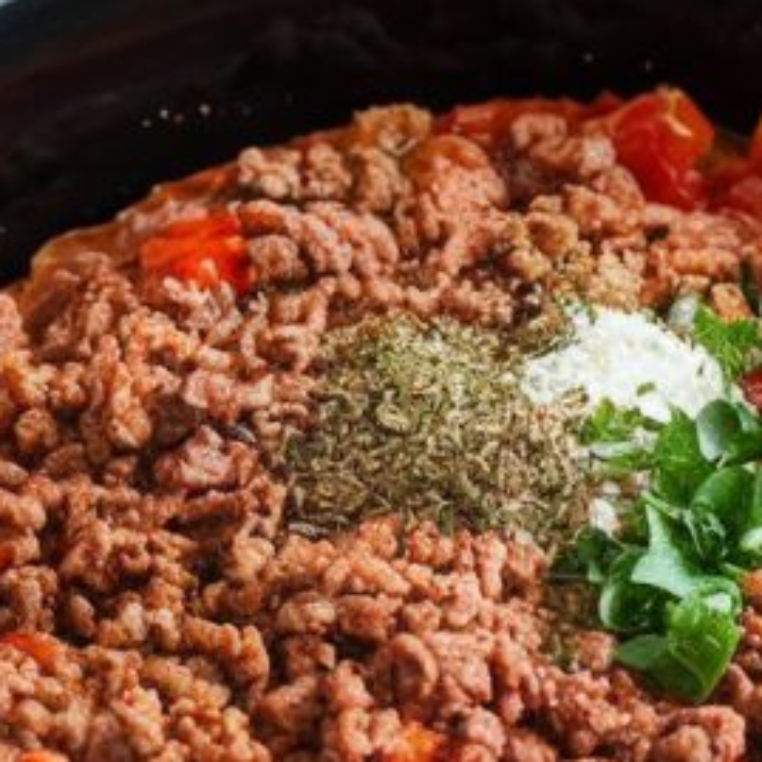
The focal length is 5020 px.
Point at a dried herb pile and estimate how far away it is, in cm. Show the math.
Pixel: (437, 434)
Endpoints: (315, 406), (596, 477)
Size in pixels = √((596 − 315)² + (477 − 406)²) = 290 px
True size ≈ 5.7 cm
Depth = focal length × true size / size in pixels = 5020 × 5.7 / 290 = 98.7 cm
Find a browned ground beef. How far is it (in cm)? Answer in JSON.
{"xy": [273, 621], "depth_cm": 95.1}
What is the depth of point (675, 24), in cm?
108.6
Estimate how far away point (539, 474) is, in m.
0.974
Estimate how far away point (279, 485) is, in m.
0.982
